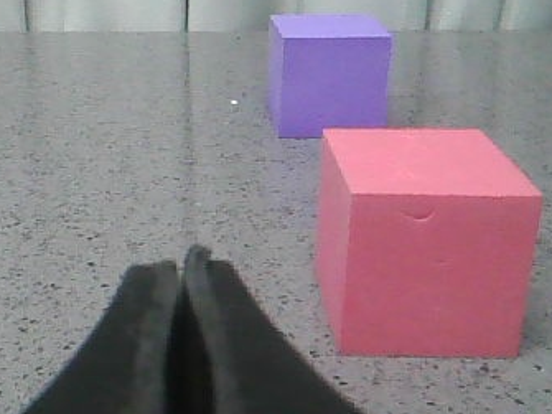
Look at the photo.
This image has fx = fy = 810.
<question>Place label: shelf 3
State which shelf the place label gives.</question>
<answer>Shelf 3</answer>
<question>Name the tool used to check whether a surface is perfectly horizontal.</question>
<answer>A spirit level</answer>
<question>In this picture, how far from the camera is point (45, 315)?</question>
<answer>~290 mm.</answer>
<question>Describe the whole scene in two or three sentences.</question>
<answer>A pink-red cube and a purple cube rest on a grey speckled surface, with the purple one farther back. The dark, blurry tips of a gripper come in from the bottom edge. A pale, panelled surface runs along the top of the photo.</answer>
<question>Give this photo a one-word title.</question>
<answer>Cubes</answer>
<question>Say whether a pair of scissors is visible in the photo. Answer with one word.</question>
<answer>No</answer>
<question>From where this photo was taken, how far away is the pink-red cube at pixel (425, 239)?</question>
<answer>~263 mm.</answer>
